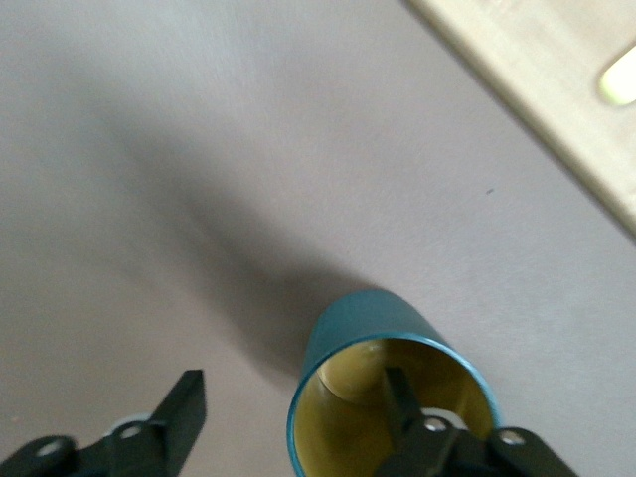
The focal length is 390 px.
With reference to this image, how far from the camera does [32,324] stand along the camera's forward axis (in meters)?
0.24

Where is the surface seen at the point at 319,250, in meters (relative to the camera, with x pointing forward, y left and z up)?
(0.225, 0.001, -0.006)

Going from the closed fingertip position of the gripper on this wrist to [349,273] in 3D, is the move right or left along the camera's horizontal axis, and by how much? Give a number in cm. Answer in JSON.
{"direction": "right", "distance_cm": 2.8}

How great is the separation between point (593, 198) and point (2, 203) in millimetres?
349

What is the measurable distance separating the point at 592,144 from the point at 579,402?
0.15 metres

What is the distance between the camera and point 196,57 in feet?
0.71

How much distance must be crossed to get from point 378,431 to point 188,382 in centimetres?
10.8

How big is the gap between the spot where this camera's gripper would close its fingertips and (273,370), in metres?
0.07

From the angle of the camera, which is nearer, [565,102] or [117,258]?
[565,102]

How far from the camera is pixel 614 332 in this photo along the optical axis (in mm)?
230

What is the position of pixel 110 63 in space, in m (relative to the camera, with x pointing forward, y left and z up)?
(0.219, 0.121, 0.102)

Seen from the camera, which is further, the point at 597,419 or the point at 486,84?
the point at 597,419

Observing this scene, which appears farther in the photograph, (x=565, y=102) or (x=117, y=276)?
(x=117, y=276)

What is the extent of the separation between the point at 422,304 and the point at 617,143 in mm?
137

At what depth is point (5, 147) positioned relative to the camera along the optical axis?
0.745ft

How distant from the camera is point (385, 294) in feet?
0.71

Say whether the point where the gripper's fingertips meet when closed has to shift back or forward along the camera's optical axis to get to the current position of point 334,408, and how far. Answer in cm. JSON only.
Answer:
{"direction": "forward", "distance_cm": 4.4}

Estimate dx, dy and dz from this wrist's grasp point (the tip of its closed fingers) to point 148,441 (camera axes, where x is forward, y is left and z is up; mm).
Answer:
(-60, 36, 5)

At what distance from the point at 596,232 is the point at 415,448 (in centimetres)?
19.6

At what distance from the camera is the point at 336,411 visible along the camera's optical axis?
20.6cm

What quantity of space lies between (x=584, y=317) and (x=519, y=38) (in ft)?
0.54

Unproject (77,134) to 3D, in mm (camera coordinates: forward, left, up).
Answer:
(224, 143, 62)

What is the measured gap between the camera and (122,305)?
0.23 meters

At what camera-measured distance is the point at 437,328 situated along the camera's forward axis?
0.23 m

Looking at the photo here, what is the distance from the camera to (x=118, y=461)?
0.308 feet
